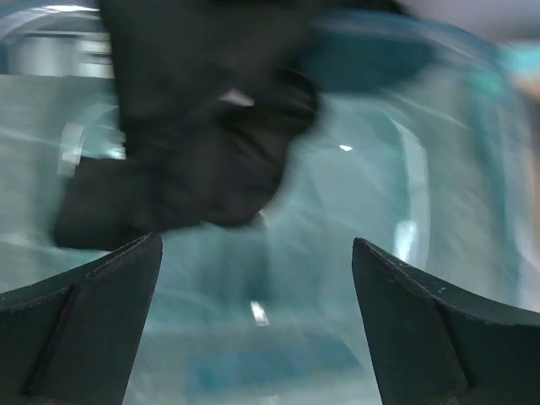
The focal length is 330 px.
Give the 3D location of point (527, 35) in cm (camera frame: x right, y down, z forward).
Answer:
(25.3, -16.5, 32.0)

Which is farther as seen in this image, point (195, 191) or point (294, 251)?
point (294, 251)

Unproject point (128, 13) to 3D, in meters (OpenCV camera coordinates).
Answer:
(-0.076, -0.104, 0.178)

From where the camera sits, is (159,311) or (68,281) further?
(159,311)

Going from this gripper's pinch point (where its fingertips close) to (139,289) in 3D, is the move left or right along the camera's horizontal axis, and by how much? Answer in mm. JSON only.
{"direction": "left", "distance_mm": 43}

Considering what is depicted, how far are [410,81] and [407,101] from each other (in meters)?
0.019

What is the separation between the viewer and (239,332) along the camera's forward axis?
0.280m

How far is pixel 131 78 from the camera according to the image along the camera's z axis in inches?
7.31

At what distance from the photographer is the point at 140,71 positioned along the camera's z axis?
0.602ft

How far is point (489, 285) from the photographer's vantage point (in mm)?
326

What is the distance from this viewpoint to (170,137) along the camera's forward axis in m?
0.205

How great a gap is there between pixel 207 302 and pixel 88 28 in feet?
0.783

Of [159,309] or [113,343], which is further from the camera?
[159,309]

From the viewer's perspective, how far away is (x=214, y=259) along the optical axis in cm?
27.5

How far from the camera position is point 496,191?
0.995 ft

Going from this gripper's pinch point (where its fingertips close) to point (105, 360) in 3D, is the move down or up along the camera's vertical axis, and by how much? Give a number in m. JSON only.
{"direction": "down", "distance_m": 0.030}

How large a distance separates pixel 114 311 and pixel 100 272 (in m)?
0.016

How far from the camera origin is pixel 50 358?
0.248 feet

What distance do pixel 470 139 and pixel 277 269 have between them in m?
0.215

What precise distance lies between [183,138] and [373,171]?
0.175 m

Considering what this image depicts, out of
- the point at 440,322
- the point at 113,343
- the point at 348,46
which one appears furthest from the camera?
the point at 348,46

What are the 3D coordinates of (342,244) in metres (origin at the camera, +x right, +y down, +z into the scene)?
(0.066, 0.035, 0.295)

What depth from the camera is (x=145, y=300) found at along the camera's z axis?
131 mm

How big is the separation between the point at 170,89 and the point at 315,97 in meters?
0.115

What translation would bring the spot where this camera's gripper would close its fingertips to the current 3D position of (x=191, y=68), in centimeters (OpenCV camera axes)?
(-3.6, -9.3, 3.2)

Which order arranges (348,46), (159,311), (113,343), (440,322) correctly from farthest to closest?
1. (159,311)
2. (348,46)
3. (113,343)
4. (440,322)

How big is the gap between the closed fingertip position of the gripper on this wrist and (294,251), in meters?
0.143
